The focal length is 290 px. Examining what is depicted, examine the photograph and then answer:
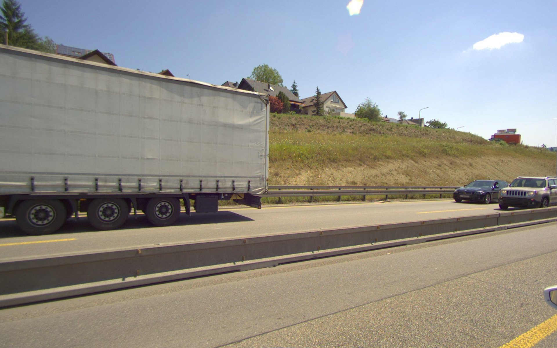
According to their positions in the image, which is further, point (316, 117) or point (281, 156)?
point (316, 117)

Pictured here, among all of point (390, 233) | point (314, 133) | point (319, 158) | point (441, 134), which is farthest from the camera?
point (441, 134)

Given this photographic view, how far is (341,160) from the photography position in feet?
82.0

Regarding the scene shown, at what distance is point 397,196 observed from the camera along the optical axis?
18.7 meters

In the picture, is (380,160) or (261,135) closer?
(261,135)

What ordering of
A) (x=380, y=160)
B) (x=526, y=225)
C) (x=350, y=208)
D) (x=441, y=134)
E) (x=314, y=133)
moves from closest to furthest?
(x=526, y=225)
(x=350, y=208)
(x=380, y=160)
(x=314, y=133)
(x=441, y=134)

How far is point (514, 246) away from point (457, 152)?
40319 millimetres

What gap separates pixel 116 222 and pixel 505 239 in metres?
9.80

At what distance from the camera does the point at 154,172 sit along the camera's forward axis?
7.65 m

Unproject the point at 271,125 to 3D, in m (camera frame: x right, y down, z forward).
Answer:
(-0.30, -1.62, 9.42)

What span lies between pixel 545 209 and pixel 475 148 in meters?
41.0

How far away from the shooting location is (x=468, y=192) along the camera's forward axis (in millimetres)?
18217

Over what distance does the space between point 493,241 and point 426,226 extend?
1.49 meters

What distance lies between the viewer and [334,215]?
10352 millimetres

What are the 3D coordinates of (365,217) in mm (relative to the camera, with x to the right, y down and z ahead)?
(2952, 1370, 9959)

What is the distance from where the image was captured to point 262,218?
9.22 meters

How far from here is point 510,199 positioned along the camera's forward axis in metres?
14.6

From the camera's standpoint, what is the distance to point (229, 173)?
345 inches

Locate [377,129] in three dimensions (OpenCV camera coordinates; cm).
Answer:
(1731, -804, 5090)

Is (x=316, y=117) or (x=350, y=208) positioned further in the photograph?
(x=316, y=117)

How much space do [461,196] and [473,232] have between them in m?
13.0

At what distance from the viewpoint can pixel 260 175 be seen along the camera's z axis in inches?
368

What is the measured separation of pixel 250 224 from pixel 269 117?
3.40 metres
